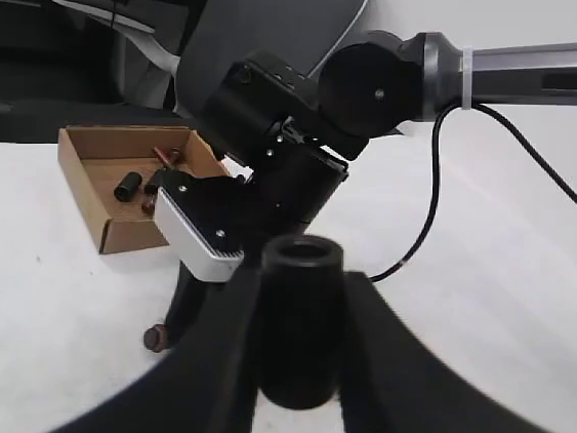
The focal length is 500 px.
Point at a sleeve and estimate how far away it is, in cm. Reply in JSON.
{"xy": [296, 357], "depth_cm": 10.4}
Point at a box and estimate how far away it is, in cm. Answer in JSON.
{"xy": [135, 234], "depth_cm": 46.2}
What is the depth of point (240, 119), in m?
0.334
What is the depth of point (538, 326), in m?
0.599
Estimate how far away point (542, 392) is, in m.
0.506
